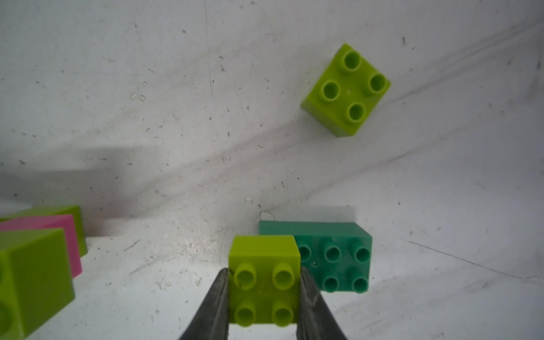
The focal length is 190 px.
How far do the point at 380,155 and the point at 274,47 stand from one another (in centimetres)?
8.8

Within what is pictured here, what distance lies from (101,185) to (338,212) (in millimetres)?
150

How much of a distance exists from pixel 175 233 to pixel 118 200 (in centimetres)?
4.0

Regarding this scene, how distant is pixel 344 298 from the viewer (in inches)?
4.96

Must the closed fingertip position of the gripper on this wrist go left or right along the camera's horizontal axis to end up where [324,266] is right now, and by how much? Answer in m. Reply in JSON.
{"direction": "right", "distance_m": 0.031}

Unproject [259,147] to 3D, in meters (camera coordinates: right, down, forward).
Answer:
(-0.004, -0.013, 0.116)

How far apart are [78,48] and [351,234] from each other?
0.603ft

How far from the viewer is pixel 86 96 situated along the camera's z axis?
0.113m

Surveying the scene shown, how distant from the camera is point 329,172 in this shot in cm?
11.8

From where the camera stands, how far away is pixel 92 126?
0.376 feet

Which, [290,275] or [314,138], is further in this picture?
[314,138]

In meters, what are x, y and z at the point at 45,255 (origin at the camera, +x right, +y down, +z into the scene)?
(-0.087, 0.032, 0.075)

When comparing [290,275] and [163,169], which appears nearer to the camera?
[290,275]

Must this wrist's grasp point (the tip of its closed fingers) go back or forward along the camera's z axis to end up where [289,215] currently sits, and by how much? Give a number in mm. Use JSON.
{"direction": "forward", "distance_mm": 25}

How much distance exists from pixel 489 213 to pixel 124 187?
0.753 feet

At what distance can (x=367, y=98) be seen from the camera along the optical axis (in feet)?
0.316

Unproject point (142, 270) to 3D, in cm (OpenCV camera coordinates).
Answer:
(-8.1, 6.1, 12.5)

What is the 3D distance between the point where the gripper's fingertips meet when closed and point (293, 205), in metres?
0.042

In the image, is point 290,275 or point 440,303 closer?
point 290,275

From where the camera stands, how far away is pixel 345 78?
0.095 metres

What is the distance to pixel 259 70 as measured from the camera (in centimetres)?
11.1

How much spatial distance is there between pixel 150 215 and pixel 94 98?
0.237 ft

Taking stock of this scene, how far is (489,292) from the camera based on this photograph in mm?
125

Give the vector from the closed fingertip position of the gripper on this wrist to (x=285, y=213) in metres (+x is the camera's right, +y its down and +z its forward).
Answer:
(0.012, -0.025, 0.025)

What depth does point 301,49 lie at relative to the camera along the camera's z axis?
11.0 centimetres
